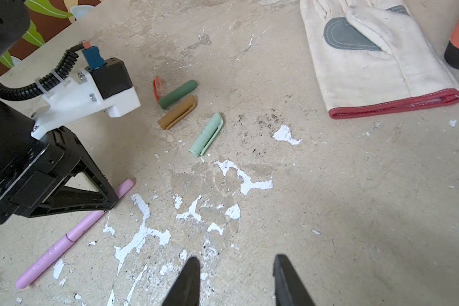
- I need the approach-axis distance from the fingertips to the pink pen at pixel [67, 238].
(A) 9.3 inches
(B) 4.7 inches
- (B) 4.7 inches
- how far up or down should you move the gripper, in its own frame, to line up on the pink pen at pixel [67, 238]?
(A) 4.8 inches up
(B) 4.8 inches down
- (B) 4.8 inches down
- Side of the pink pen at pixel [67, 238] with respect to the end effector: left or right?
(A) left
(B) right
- (A) left
